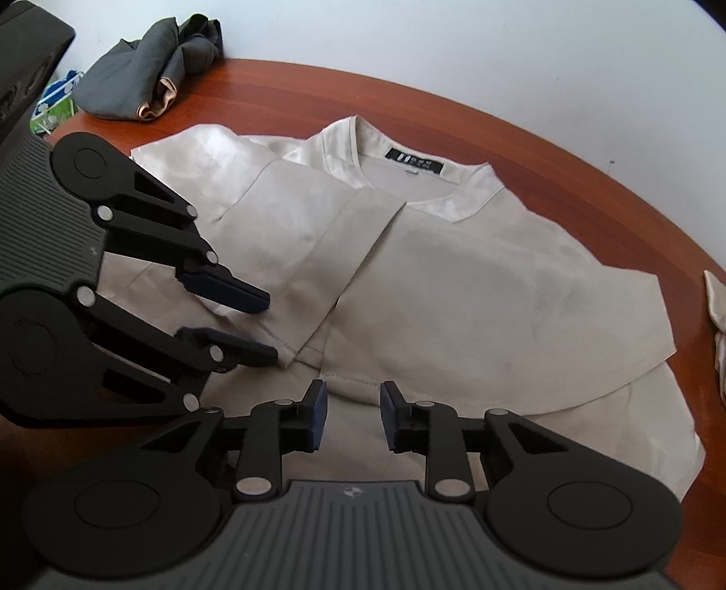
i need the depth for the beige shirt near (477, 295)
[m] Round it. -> The camera is 0.22m from the beige shirt near (477, 295).
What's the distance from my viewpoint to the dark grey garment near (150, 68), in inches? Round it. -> Somewhere near 14in.
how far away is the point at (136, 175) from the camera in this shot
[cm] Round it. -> Estimated at 13cm.
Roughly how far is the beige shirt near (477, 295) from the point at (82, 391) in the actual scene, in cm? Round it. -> approx 23cm
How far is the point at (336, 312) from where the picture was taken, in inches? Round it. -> The depth is 8in.
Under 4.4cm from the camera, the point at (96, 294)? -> No
